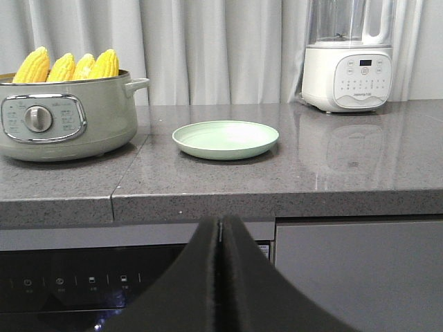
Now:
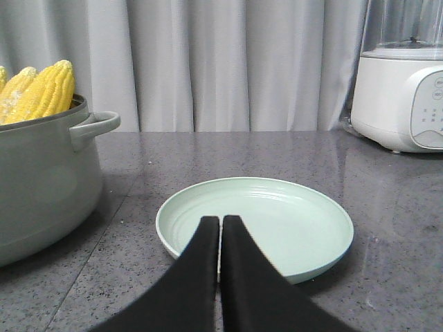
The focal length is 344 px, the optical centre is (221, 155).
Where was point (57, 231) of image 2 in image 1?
[120, 139]
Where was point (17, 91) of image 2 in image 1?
[87, 67]
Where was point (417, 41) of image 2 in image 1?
[343, 37]
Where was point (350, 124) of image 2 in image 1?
[302, 97]
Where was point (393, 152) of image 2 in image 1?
[326, 113]
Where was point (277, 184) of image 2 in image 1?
[242, 123]
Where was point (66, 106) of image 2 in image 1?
[117, 75]
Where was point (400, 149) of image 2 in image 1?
[330, 110]
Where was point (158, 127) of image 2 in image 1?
[163, 102]
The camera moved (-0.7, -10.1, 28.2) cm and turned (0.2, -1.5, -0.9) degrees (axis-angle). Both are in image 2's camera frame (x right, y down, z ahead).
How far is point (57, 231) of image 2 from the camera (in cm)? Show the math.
Same point in image 1: (120, 139)
Lens distortion: small
With the camera's turn undone = (120, 139) rotated by (-0.2, 1.5, 0.9) degrees = (130, 139)
Parallax in y = 139 - 231 = -92 px
Pixels from centre = 139 - 155 = -16 px
Depth = (focal length * move down - pixels from centre * move ahead) / parallax = (344 * (-10.1) - (-16) * 28.2) / (-92) = (-3474.4 - (-451.2)) / (-92) = -3023.2 / (-92) = 32.9 cm
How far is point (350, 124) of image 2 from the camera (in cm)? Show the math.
Same point in image 1: (302, 97)
Lens distortion: small
With the camera's turn undone = (302, 97) rotated by (-0.2, 1.5, 0.9) degrees = (312, 99)
Parallax in x = 312 - 350 = -38 px
Pixels from centre = 312 - 221 = 91 px
Depth = (focal length * move right - pixels from centre * move ahead) / parallax = (344 * (-0.7) - 91 * 28.2) / (-38) = (-240.8 - 2566.2) / (-38) = -2807 / (-38) = 73.9 cm
